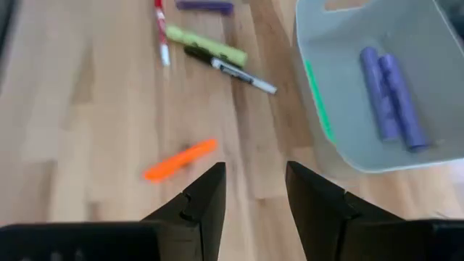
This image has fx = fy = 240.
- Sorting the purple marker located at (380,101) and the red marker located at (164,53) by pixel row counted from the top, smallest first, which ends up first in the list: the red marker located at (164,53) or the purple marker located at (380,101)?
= the red marker
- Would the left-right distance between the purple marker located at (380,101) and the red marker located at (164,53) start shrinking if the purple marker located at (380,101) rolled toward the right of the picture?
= no
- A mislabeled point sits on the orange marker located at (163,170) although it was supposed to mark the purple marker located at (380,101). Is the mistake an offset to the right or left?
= left
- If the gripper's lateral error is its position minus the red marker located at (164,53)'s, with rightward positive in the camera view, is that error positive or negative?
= positive
